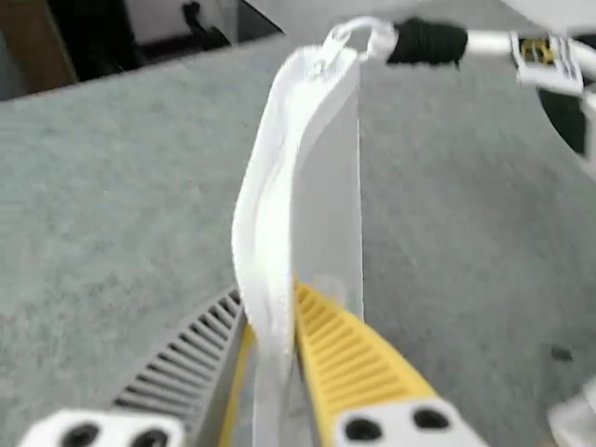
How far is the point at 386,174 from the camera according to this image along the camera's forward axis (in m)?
0.38

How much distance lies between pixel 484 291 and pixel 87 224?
1.003ft

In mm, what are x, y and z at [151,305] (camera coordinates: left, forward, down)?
(93, 293, 59)

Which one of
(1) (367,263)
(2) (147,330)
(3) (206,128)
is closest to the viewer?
(2) (147,330)

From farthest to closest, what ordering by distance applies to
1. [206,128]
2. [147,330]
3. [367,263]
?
[206,128] > [367,263] > [147,330]

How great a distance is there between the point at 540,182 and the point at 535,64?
207mm

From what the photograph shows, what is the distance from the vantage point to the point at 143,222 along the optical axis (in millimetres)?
331

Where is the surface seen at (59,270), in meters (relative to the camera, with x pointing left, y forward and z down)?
(0.162, 0.303, 0.036)

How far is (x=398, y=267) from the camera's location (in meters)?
0.33

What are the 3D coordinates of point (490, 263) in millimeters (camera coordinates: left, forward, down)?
(-160, 335, 34)

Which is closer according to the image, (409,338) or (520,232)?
(409,338)

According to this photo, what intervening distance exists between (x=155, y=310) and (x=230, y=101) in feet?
0.72

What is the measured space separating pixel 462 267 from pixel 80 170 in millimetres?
319

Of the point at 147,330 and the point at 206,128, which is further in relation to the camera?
the point at 206,128

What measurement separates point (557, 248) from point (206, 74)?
36.1 centimetres

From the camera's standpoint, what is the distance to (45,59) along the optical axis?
3.284 ft

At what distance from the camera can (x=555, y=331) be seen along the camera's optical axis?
1.004 ft

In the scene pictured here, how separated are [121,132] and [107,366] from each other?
0.684 feet

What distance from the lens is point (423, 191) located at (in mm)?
370

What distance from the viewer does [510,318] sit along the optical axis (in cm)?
30.9

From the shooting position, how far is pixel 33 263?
1.001 feet

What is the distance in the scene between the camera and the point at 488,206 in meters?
0.37

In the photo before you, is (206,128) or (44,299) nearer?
(44,299)
